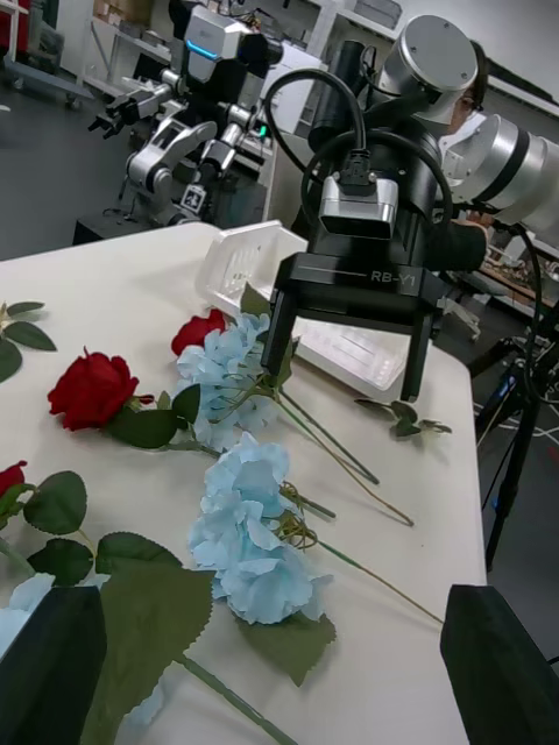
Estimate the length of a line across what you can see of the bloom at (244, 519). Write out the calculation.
Physical size ≈ 13.9 cm
Opposite edges: (222, 455), (280, 619)
Apparent size = sqrt((280 - 222)^2 + (619 - 455)^2) = 174 px
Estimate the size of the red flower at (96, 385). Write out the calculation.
Physical size ≈ 7.8 cm
Opposite edges: (63, 422), (121, 359)
Apparent size = sqrt((121 - 63)^2 + (422 - 359)^2) = 86 px
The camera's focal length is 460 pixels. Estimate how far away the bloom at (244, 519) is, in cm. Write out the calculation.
Depth = focal length * physical size / apparent size = 460 * 13.9 / 174 = 36.7 cm
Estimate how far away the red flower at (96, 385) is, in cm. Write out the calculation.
Depth = focal length * physical size / apparent size = 460 * 7.8 / 86 = 41.7 cm
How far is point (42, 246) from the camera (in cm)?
230.9
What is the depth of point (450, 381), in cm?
91.8
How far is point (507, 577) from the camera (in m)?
1.70
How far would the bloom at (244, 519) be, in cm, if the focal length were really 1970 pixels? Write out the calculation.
Depth = focal length * physical size / apparent size = 1970 * 13.9 / 174 = 157.4 cm
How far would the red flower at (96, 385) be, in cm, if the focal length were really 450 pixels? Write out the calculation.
Depth = focal length * physical size / apparent size = 450 * 7.8 / 86 = 40.8 cm
